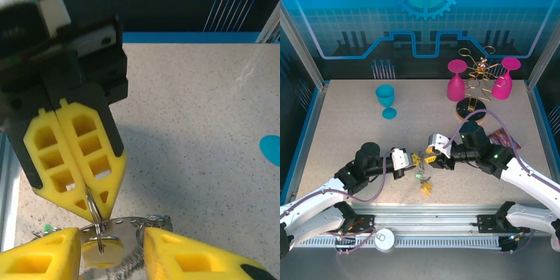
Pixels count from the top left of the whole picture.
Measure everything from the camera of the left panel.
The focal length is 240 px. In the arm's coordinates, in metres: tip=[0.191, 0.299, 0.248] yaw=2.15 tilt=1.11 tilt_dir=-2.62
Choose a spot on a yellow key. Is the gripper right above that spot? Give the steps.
Yellow key: pixel (105, 254)
Spot straight below the gripper: (105, 260)
Error right in the image ~ -0.001 m
Error up in the image ~ 0.003 m
Image right, in the arm's axes = (cos(yaw), sin(yaw)) = (cos(2.15), sin(2.15)) = (-0.547, 0.837)
Image up, in the arm's axes = (-sin(yaw), cos(yaw)) = (-0.837, -0.547)
Move = error right * image right + error up * image up = -0.001 * (-0.547, 0.837) + 0.003 * (-0.837, -0.547) = (-0.002, -0.002) m
Goal = tip + move = (0.191, 0.299) + (-0.002, -0.002) = (0.189, 0.297) m
Distance to move = sqrt((-0.002)**2 + (-0.002)**2) = 0.003 m
Lined up (within 0.02 m)? 0.003 < 0.02, so yes
